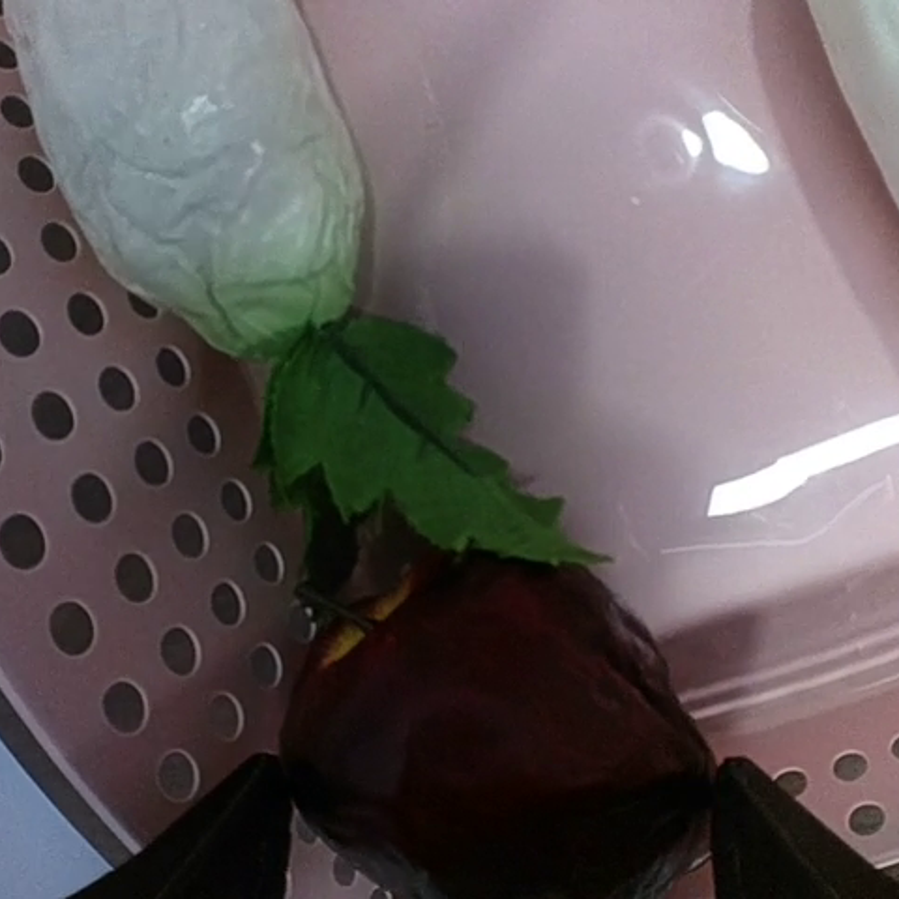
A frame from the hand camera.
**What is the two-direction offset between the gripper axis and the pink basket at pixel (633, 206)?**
2.4 centimeters to the right; 8.6 centimeters up.

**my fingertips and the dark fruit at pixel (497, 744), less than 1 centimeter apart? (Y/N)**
N.

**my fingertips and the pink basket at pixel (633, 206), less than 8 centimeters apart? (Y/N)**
N.

